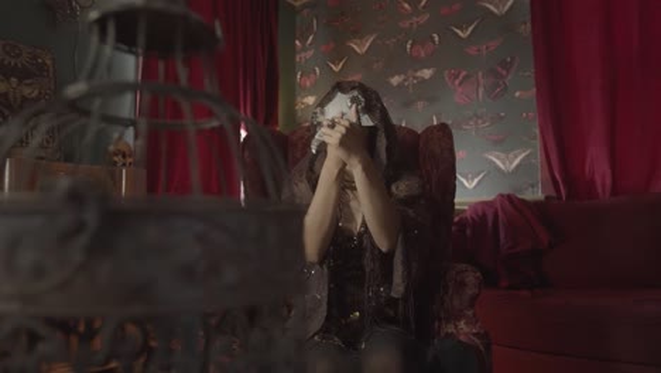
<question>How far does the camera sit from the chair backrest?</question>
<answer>1.91 m</answer>
